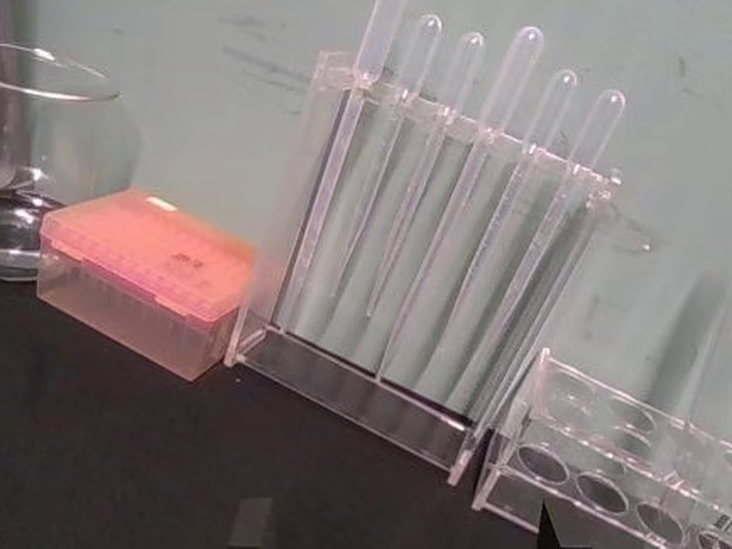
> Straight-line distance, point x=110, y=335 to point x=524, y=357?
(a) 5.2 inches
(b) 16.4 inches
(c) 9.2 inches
c
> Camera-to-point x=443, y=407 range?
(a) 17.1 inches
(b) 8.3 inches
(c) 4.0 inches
a
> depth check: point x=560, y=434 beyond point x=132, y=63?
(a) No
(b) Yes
a
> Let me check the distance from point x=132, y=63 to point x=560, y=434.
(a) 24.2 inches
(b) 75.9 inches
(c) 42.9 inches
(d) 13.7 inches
d
